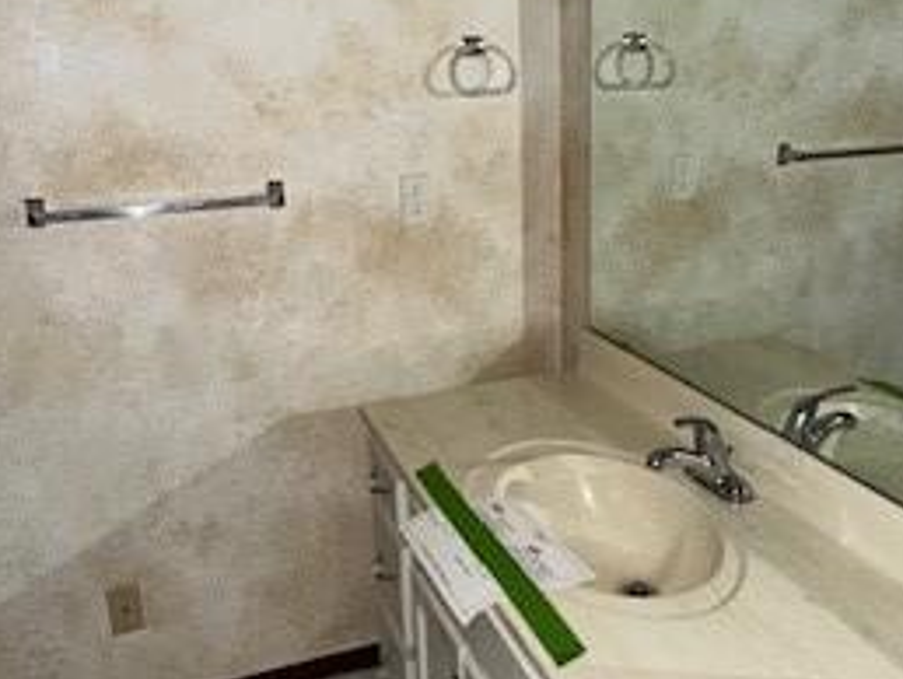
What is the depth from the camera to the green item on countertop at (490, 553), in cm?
136.1
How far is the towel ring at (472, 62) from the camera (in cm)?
208.6
